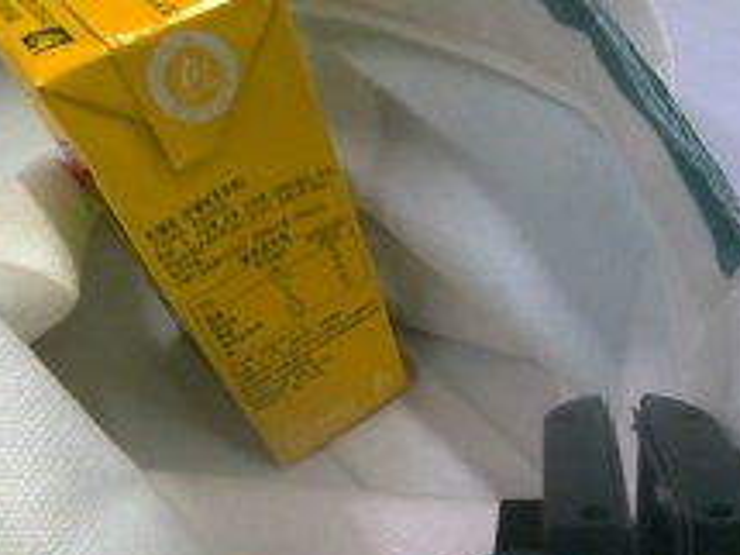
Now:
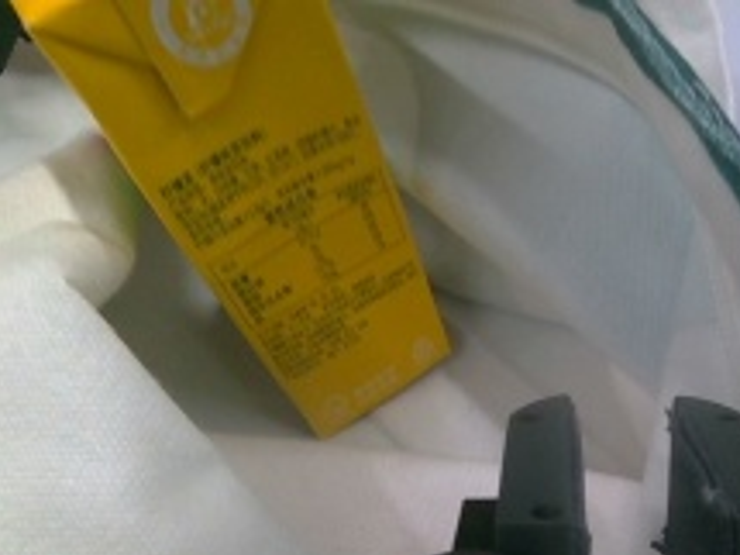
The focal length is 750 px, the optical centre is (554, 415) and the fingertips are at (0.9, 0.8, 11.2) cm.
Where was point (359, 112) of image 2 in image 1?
[330, 161]
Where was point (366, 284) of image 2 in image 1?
[332, 320]
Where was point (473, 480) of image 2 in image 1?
[421, 516]
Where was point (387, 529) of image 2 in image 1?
out of view
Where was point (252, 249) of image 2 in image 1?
[228, 288]
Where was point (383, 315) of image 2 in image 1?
[347, 349]
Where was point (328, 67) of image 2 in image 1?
[305, 122]
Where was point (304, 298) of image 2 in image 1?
[274, 333]
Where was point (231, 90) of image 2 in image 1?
[217, 143]
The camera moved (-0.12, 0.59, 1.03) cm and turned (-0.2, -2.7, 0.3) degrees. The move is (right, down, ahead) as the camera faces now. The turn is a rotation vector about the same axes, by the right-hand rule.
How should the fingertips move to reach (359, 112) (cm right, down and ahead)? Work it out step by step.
In image 1: (330, 161)
Lens distortion: small
Without the rotation = (330, 161) rotated by (0.2, 2.7, -0.3) degrees = (366, 162)
Parallax in y = 162 − 112 = 50 px
Pixels from centre = 162 − 415 = -253 px
Depth = (focal length × move down − pixels from centre × move ahead) ÷ parallax = (750 × 0.59 − (-253) × 1.03) ÷ 50 = (442.5 − (-260.59)) ÷ 50 = 703.09 ÷ 50 = 14.1 cm
Right of the camera = (x − centre x) × depth ÷ focal length = (359 − 554) × 14.1 ÷ 750 = -3.7 cm
Down from the camera = (y − centre y) × depth ÷ focal length = (112 − 415) × 14.1 ÷ 750 = -5.7 cm
From the fingertips = (right, down, depth) − fingertips = (-3.7, -5.7, 14.1) − (0.9, 0.8, 11.2) = (-4.6, -6.5, 2.9) cm
Is that point where the fingertips would close? no
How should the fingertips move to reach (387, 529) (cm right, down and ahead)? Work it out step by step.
In image 1: out of view, so can't triangulate
Estimated depth ≈ 13.8 cm
Right of the camera = (x − centre x) × depth ÷ focal length = (387 − 554) × 13.8 ÷ 750 = -3.1 cm
Down from the camera = (y − centre y) × depth ÷ focal length = (529 − 415) × 13.8 ÷ 750 = 2.1 cm
From the fingertips = (right, down, depth) − fingertips = (-3.1, 2.1, 13.8) − (0.9, 0.8, 11.2) = (-4.0, 1.3, 2.6) cm
Is that point where the fingertips would close? no
